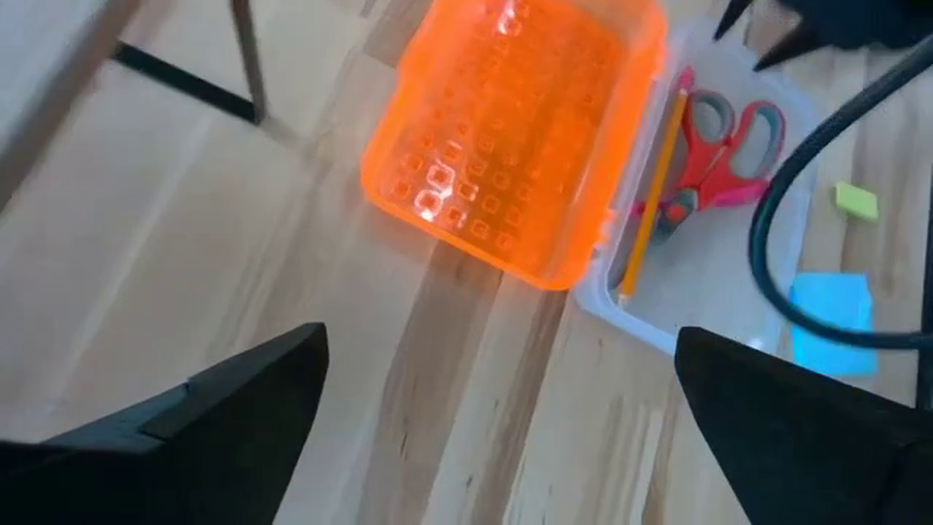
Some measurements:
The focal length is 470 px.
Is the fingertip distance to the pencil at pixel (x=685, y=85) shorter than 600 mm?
Yes.

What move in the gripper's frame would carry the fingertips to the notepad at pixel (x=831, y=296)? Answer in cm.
It's 26.7 cm right, 8.8 cm down and 23.4 cm forward.

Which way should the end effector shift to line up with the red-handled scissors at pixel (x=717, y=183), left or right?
It's right for the red-handled scissors at pixel (x=717, y=183).

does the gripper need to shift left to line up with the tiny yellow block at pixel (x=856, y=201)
No.

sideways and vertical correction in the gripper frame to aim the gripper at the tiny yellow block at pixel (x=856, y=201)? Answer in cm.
Move 30.8 cm right and 2.5 cm down.

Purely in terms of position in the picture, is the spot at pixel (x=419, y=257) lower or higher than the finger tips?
The spot at pixel (x=419, y=257) is higher in the picture.

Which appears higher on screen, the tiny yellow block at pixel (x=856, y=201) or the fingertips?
The tiny yellow block at pixel (x=856, y=201) is higher in the image.

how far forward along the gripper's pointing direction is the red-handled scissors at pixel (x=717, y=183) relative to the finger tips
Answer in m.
I'd say 0.223 m.

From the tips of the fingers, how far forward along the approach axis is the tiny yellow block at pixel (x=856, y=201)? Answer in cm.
Roughly 28.5 cm ahead of the tips.

